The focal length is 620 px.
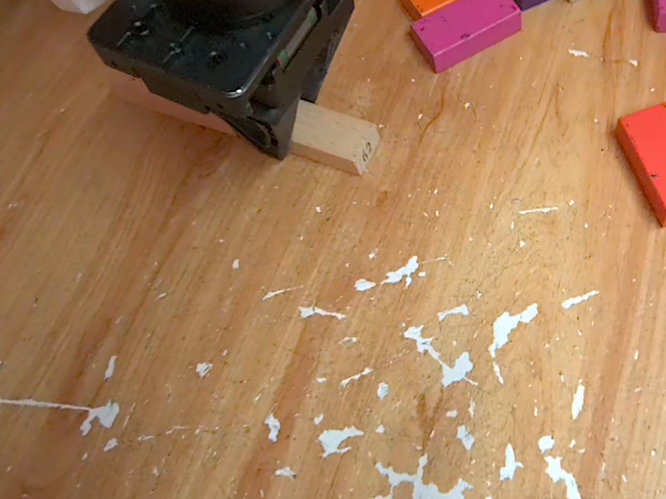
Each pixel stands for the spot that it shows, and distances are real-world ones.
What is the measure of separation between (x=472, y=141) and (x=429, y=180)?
3.3cm

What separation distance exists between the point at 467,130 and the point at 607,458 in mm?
182

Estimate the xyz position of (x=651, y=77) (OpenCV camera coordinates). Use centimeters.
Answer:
(18.4, -9.6, 33.1)

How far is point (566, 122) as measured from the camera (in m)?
0.333

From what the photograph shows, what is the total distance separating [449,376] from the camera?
0.957 feet

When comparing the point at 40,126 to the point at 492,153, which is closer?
the point at 492,153

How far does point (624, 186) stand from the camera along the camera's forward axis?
30.6cm

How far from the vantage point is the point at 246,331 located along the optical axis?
331 mm

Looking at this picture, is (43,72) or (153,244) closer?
(153,244)

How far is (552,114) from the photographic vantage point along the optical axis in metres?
0.338

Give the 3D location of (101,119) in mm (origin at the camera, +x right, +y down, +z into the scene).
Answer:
(-120, -69, 413)

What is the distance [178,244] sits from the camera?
1.189ft

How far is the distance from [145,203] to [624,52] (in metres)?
0.279

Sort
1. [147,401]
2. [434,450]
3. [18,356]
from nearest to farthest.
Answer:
[434,450], [147,401], [18,356]

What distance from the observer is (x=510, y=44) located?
366mm

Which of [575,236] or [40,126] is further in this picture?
[40,126]

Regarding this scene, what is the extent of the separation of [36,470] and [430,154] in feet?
0.735

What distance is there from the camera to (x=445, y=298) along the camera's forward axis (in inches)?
12.14

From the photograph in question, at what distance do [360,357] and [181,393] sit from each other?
0.269ft

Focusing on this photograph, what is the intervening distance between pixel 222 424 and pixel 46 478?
7.5 centimetres

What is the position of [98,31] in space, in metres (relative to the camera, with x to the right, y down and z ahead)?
(-0.085, -0.081, 0.290)

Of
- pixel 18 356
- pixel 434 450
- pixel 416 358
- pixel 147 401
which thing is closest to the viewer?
pixel 434 450

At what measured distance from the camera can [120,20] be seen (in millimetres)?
288
